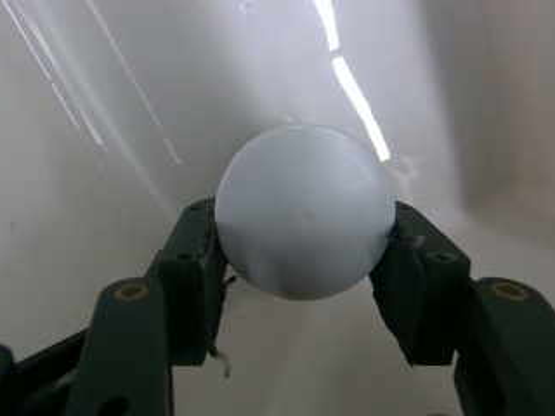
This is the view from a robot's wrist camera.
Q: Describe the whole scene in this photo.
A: Two dark gripper fingers reach in from the bottom corners and hold a smooth, rounded white object between them. Behind it is a glossy white surface with curved sides, like the inside of a basin or tub, with bright streaks of reflected light.
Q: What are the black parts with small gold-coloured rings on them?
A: They are parts of the gripper's two fingers.
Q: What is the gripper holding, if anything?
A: It is holding a smooth, round, white object between its two fingers.
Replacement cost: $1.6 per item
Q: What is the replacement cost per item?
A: The replacement cost is $1.6 per item.
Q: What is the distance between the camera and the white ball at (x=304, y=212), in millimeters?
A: Maybe 86mm.
